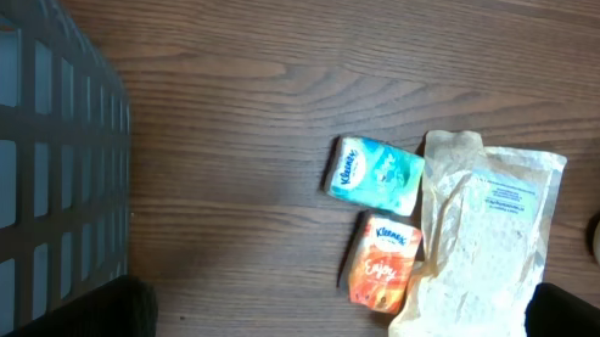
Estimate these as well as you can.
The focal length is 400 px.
What's the straight distance from the basket at (20,159) over to the spot at (530,321) (centimeters)? 15.9 centimeters
What's the depth of the spot at (61,243) in this frame (centimeters)? 17.4 centimeters
Camera distance of the basket at (20,159) (centimeters)? 13.7 centimeters
Distance to the spot at (167,163) exceeds distance to the spot at (530,321) by how much (centimeters)? 24.3 centimeters
